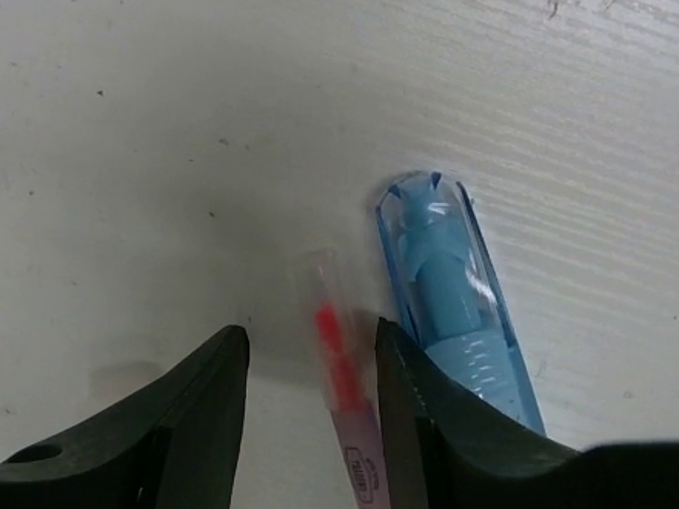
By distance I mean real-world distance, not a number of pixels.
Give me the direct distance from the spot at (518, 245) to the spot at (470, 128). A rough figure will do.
3 cm
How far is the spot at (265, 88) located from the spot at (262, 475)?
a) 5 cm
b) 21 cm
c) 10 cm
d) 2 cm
c)
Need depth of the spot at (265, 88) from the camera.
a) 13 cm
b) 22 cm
a)
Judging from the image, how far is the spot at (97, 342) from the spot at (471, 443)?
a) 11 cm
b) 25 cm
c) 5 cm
a)
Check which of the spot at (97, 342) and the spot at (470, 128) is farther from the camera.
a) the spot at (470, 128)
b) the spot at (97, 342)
b)
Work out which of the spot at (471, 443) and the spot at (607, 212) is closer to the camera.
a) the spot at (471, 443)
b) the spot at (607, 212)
a)
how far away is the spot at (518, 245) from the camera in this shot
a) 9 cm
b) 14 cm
b)
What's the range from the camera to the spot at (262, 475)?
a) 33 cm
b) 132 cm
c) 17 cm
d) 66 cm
c)
